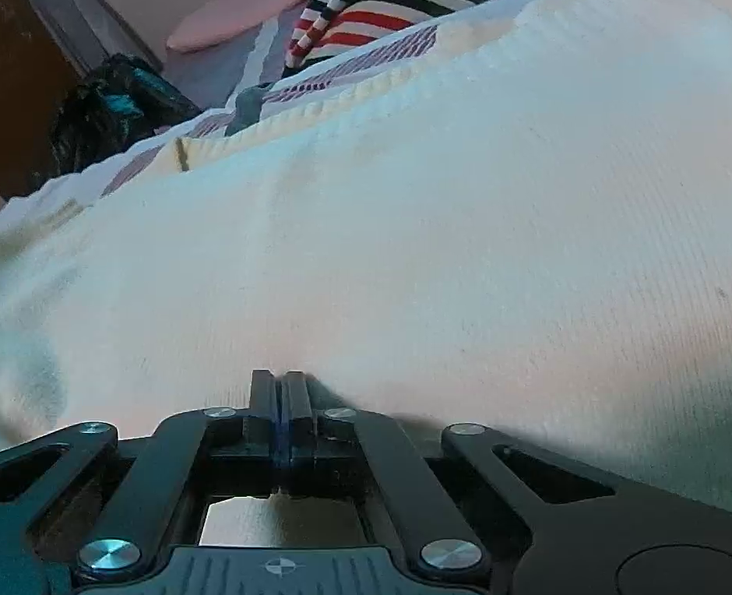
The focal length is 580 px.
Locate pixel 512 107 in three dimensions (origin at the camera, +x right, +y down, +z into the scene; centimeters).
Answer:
(5.4, -6.7, 19.6)

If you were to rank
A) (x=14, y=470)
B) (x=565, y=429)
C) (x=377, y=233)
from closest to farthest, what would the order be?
(x=14, y=470), (x=565, y=429), (x=377, y=233)

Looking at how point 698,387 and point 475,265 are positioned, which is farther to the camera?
point 475,265

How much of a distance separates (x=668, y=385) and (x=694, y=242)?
41 mm

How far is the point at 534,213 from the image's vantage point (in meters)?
0.162

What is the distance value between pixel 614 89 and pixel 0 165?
2520 mm

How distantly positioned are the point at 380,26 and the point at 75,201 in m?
0.458

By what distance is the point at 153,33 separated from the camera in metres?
1.678

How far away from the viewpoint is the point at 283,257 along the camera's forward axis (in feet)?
0.660

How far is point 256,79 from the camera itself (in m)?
1.098

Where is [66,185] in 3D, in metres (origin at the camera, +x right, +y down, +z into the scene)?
(-0.220, -0.081, 0.381)

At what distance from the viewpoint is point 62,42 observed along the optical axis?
152.7 cm

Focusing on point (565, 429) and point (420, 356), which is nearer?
point (565, 429)

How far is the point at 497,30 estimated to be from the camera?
0.232 m

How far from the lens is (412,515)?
0.068 metres

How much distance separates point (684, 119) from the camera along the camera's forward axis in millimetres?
156

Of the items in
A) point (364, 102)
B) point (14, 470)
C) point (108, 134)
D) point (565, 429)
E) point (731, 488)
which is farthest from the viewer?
point (108, 134)

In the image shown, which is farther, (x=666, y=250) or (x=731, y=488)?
(x=666, y=250)

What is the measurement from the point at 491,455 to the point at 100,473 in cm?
5.9

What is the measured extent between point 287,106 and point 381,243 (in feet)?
0.432

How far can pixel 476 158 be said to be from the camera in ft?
0.616

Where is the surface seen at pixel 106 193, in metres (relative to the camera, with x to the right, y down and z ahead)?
(-0.160, -0.063, 0.329)

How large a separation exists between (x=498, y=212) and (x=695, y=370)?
77 mm
